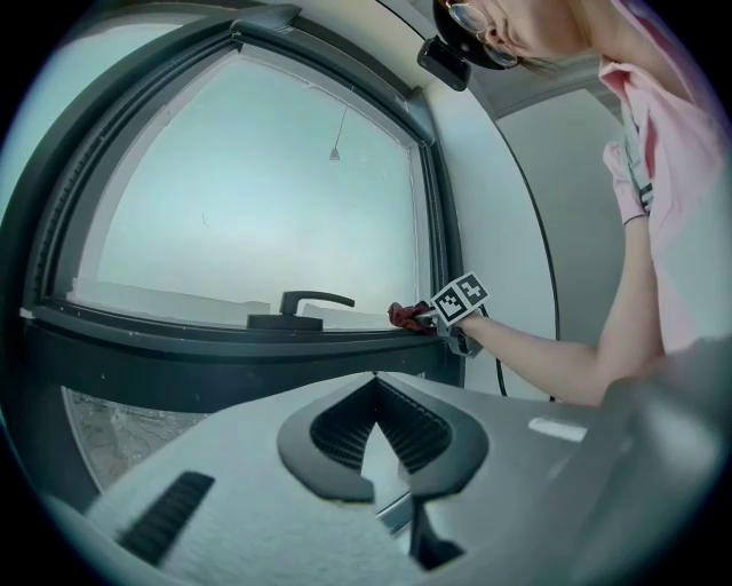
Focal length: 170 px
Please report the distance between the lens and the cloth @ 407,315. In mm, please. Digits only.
415
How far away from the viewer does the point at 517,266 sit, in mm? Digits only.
411
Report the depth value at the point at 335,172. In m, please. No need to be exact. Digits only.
0.37
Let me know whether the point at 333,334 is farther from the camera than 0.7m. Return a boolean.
False
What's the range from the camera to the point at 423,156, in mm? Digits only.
577
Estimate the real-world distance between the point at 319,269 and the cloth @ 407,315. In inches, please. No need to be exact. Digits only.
9
